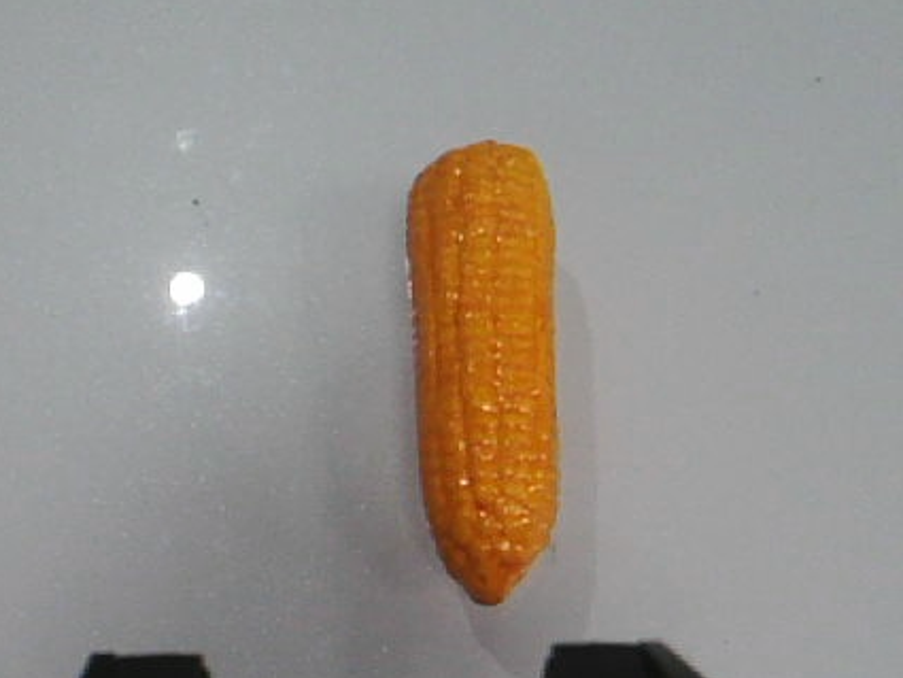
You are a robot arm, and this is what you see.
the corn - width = 0.037 m
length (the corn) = 0.132 m
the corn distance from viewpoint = 0.293 m
